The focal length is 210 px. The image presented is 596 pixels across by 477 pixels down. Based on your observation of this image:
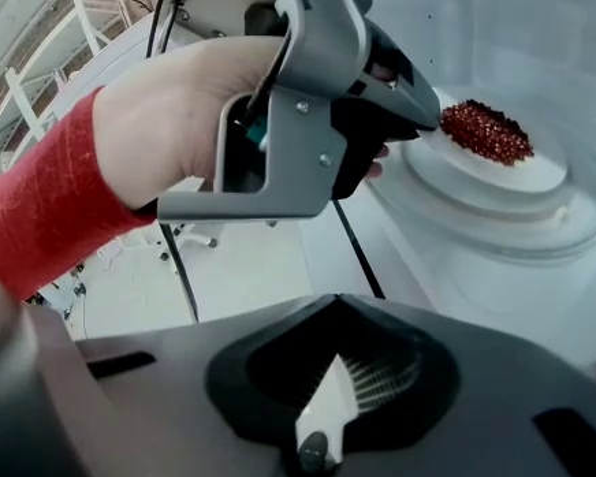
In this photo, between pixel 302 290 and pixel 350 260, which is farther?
pixel 302 290

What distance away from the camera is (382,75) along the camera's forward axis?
9.1 centimetres

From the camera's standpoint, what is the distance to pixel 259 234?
1.249 m

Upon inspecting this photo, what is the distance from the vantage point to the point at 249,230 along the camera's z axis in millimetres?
1300

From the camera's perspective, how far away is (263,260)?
1.126 metres

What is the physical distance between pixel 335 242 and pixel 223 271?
1.085 m

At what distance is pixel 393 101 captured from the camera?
99 mm

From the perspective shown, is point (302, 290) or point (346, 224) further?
point (302, 290)

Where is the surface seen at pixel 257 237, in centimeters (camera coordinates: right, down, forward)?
(-23.9, -0.5, 124.2)

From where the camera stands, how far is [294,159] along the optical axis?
92mm

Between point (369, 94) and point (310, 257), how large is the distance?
6.41 inches

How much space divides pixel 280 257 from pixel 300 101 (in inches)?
40.37

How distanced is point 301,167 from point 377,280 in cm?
12.0

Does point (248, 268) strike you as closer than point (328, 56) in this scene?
No

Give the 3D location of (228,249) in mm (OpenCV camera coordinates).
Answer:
(-416, 72, 1259)

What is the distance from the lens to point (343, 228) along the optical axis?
0.209 m

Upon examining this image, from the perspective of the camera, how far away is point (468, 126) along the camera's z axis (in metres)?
0.118
